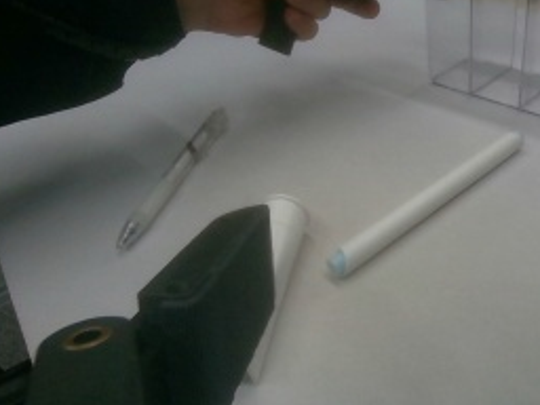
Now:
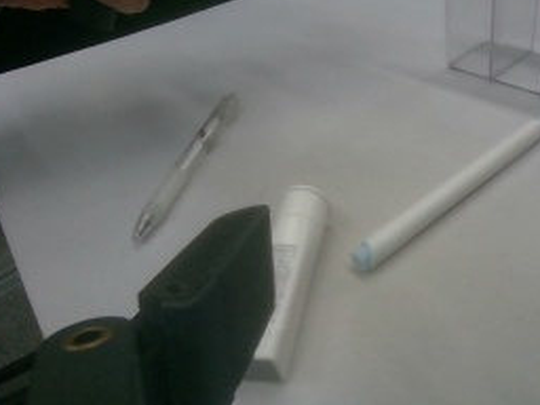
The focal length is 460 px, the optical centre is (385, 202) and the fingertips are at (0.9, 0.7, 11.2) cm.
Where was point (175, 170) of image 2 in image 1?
[162, 181]
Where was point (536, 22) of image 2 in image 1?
[515, 40]
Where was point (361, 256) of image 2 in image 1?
[337, 262]
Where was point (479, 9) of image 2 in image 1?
[459, 27]
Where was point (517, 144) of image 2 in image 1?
[494, 156]
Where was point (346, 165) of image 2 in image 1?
[327, 176]
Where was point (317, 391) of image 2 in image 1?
[291, 392]
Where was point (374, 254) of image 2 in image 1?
[349, 260]
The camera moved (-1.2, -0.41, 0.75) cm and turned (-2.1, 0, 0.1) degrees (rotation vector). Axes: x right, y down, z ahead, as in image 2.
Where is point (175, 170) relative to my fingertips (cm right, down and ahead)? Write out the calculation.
Same point in image 1: (162, 181)
Lens distortion: small
Without the rotation = (162, 181) rotated by (2.1, 0, -0.1) degrees = (161, 164)
Disparity in x = 161 - 175 = -14 px
Pixels from centre = 161 - 385 = -224 px
Depth = (focal length * move right - pixels from centre * move ahead) / disparity = (460 * (-1.2) - (-224) * 0.75) / (-14) = (-552 - (-168)) / (-14) = -384 / (-14) = 27.4 cm
Right of the camera = (x - centre x) * depth / focal length = (175 - 385) * 27.4 / 460 = -12.5 cm
Down from the camera = (y - centre y) * depth / focal length = (170 - 202) * 27.4 / 460 = -1.9 cm
Offset = (right, down, depth) - fingertips = (-12.5, -1.9, 27.4) - (0.9, 0.7, 11.2) = (-13.4, -2.6, 16.2) cm
If I closed now, would that point be between the fingertips? no
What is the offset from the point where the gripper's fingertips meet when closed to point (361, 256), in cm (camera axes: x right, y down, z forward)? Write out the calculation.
Same point in image 1: (337, 262)
Lens distortion: small
Without the rotation = (337, 262) rotated by (2.1, 0, -0.1) degrees = (337, 245)
Disparity in x = 337 - 361 = -24 px
Pixels from centre = 337 - 385 = -48 px
Depth = (focal length * move right - pixels from centre * move ahead) / disparity = (460 * (-1.2) - (-48) * 0.75) / (-24) = (-552 - (-36)) / (-24) = -516 / (-24) = 21.5 cm
Right of the camera = (x - centre x) * depth / focal length = (361 - 385) * 21.5 / 460 = -1.1 cm
Down from the camera = (y - centre y) * depth / focal length = (256 - 202) * 21.5 / 460 = 2.5 cm
Offset = (right, down, depth) - fingertips = (-1.1, 2.5, 21.5) - (0.9, 0.7, 11.2) = (-2.0, 1.8, 10.3) cm
If I closed now, would that point be between the fingertips? no
